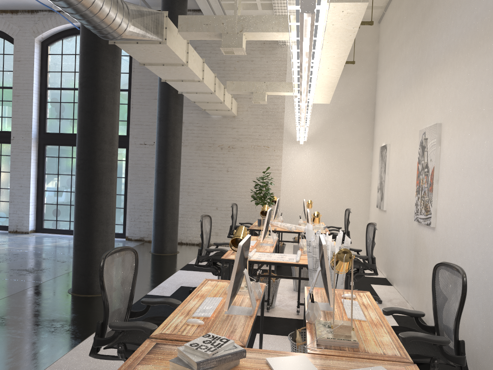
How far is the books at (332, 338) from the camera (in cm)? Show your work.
Opposite edges: (315, 331), (356, 335)
Physical size ≈ 23.0 cm
Apparent size = sqrt((356 - 315)^2 + (335 - 331)^2) = 41 px
Focal length ≈ 430 px
Distance from the camera = focal length * physical size / apparent size = 430 * 23.0 / 41 = 241.2 cm
